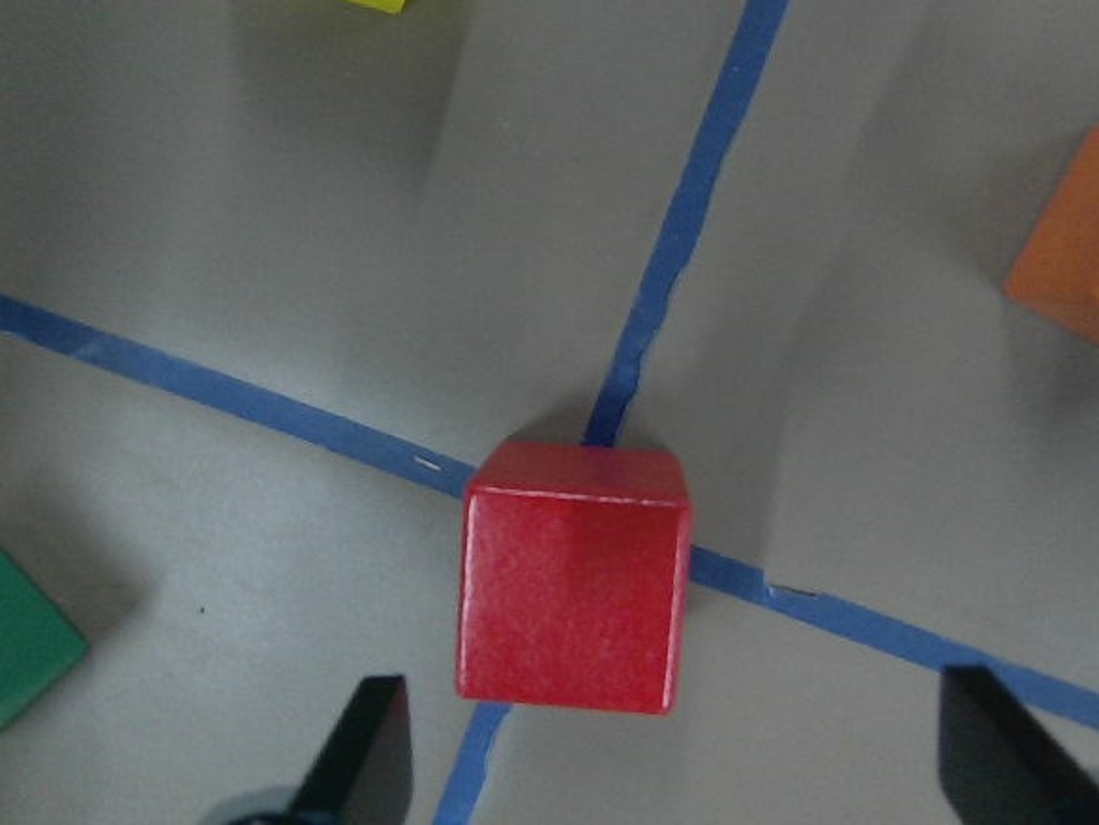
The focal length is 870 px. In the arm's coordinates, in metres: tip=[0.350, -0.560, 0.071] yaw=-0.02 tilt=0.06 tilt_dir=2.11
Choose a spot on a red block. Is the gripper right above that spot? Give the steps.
Red block: at (576, 533)
Where the gripper would land: (663, 632)
Offset right in the picture: about -0.018 m
Offset up in the picture: about 0.023 m
Picture right, in the arm's axes = (cos(yaw), sin(yaw)) = (cos(-0.02), sin(-0.02)) = (1.000, -0.020)
Picture up, in the arm's axes = (-sin(yaw), cos(yaw)) = (0.020, 1.000)
Move = offset right * picture right + offset up * picture up = -0.018 * (1.000, -0.020) + 0.023 * (0.020, 1.000) = (-0.018, 0.023) m
Target = tip + move = (0.350, -0.560) + (-0.018, 0.023) = (0.332, -0.537) m
Distance to move = sqrt((-0.018)^2 + 0.023^2) = 0.029 m
Lined up (within 0.02 m)? 0.029 >= 0.02, so no
